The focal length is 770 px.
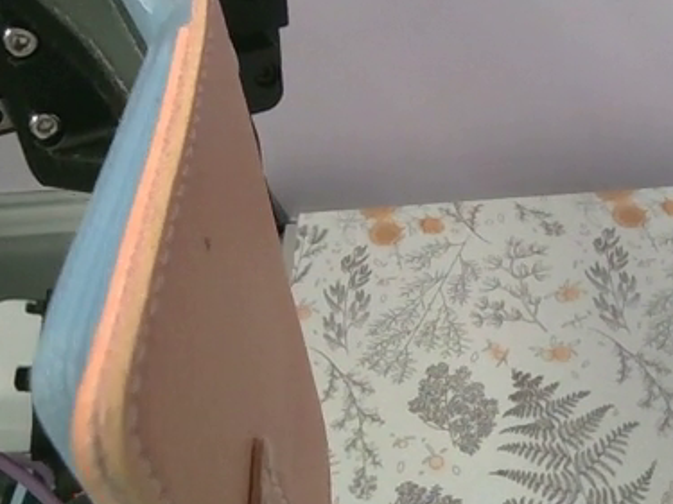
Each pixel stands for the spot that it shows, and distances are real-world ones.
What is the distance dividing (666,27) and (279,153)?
341 mm

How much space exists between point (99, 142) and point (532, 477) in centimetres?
37.1

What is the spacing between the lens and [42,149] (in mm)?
187

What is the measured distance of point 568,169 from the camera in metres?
0.683

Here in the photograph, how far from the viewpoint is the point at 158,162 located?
0.261 feet

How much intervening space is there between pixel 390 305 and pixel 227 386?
498mm

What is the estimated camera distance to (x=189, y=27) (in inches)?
3.86

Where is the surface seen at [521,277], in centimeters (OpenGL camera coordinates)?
(14.4, -1.9, -58.8)

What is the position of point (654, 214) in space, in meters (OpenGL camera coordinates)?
(0.264, 0.031, -0.617)

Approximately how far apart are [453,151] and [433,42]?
0.109 metres

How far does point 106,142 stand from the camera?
186 mm

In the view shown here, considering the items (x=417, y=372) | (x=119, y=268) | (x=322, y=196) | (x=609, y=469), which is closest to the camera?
(x=119, y=268)

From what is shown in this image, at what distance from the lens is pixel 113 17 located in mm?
149

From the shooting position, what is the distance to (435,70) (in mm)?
624

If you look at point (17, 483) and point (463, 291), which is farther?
point (463, 291)

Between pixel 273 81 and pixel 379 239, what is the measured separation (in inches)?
16.65

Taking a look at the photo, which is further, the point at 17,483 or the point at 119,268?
the point at 17,483

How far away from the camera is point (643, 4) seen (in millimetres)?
571

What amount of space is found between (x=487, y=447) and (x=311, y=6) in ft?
1.149

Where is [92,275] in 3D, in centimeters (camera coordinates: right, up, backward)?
(-2.1, -0.2, -7.1)

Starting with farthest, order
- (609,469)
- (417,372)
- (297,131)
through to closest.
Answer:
(297,131) > (417,372) > (609,469)

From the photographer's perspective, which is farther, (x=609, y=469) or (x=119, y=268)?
(x=609, y=469)

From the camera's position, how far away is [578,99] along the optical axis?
0.632 metres
